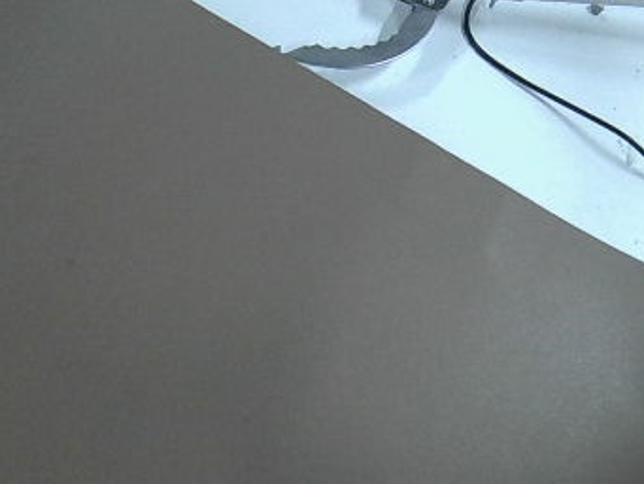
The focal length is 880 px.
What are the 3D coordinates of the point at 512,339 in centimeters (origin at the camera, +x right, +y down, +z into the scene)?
(6.8, 3.5, 30.8)

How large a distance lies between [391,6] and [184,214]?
0.908 feet

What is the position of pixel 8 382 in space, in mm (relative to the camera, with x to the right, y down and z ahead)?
(-87, 40, 252)

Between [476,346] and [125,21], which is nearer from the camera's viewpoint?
[476,346]

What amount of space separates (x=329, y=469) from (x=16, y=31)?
0.586ft

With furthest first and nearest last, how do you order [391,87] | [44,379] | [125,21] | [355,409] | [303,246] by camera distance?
1. [391,87]
2. [125,21]
3. [303,246]
4. [355,409]
5. [44,379]

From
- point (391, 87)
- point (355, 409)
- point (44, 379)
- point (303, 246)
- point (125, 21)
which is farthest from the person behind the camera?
point (391, 87)

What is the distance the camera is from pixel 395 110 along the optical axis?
48.8cm

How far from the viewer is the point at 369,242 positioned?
0.310 meters

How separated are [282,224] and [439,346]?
0.068m

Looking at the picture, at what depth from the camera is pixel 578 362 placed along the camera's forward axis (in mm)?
312

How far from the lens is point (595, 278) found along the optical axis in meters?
0.332

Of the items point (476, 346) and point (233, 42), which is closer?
point (476, 346)

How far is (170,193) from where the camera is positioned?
29.7 centimetres

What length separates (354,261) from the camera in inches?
12.01

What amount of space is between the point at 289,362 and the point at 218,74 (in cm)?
11.2

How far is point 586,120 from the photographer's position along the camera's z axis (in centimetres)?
53.3

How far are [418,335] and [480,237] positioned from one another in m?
0.051

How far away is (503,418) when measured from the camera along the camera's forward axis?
29.1cm

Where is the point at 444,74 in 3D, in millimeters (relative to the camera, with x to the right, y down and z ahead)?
(71, -96, 514)

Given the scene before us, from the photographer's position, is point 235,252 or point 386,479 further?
point 235,252

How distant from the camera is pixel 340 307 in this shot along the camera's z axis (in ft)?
0.967

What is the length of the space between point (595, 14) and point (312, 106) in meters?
0.327
